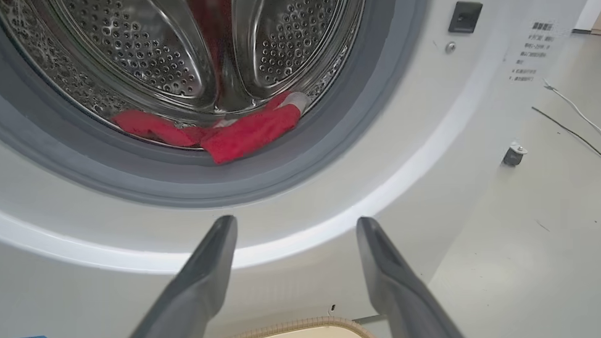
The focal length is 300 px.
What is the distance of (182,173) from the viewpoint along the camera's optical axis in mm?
269

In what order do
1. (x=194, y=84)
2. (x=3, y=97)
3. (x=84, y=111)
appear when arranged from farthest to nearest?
(x=194, y=84)
(x=84, y=111)
(x=3, y=97)

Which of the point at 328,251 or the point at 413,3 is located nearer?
the point at 413,3

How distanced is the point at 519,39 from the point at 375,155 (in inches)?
5.35

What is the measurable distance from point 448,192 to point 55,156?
0.342 metres

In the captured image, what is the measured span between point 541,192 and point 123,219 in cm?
96.7

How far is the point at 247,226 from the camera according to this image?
0.998 feet

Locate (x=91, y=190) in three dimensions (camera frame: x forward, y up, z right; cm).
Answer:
(24.6, -1.8, -17.2)

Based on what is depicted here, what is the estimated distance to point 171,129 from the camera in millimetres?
299

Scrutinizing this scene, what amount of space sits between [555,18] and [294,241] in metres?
0.282

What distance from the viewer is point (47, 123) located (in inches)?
8.51

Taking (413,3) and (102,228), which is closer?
(413,3)

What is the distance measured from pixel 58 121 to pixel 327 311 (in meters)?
0.377

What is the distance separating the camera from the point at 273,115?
0.982 ft

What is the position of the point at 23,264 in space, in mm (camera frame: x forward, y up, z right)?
(252, -82, -239)

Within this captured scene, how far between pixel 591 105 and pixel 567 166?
71.2 cm

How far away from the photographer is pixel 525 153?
3.108 ft

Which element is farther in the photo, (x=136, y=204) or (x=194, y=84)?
(x=194, y=84)

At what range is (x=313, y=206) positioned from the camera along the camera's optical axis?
12.01 inches

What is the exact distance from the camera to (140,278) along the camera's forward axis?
0.293 m

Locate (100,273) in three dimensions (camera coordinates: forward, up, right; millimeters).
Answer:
(277, -98, -186)

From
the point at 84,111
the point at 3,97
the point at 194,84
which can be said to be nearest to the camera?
the point at 3,97

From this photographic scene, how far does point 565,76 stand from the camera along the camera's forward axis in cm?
163.1
